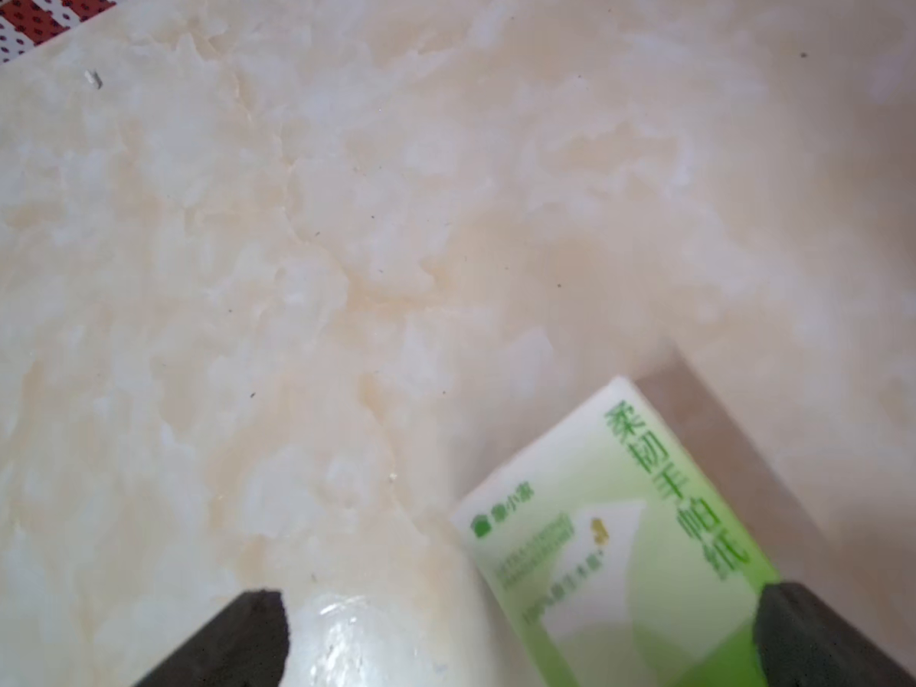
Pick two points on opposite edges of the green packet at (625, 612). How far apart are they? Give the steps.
Physical size ~ 5.1 cm
Opposite edges: (536, 664), (752, 540)
Apparent size = sqrt((752 - 536)**2 + (664 - 540)**2) = 249 px
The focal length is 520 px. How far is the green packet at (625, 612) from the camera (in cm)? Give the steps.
Depth = focal length * physical size / apparent size = 520 * 5.1 / 249 = 10.7 cm
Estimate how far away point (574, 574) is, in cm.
11.1
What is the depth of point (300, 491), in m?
0.159
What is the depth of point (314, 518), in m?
0.155
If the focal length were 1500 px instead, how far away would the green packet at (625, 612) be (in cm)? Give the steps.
Depth = focal length * physical size / apparent size = 1500 * 5.1 / 249 = 30.7 cm
